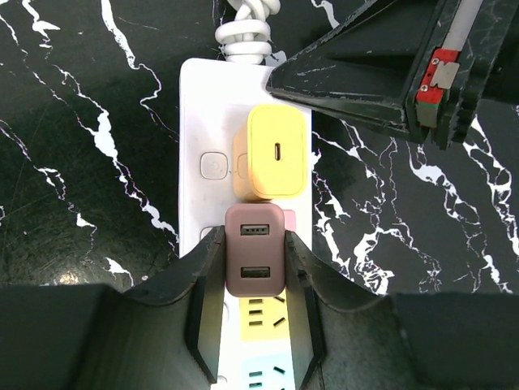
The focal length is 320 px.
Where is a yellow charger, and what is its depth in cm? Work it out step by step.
Position in the image: (269, 145)
Opposite edges: (270, 104), (270, 199)
Size in the image = 199 - 104 = 95 px
Physical size ≈ 4.2 cm
Distance from the camera = focal length · physical size / size in the image = 320 · 4.2 / 95 = 14.1 cm
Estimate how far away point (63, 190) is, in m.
0.19
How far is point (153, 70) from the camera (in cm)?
19.8
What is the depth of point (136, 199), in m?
0.20
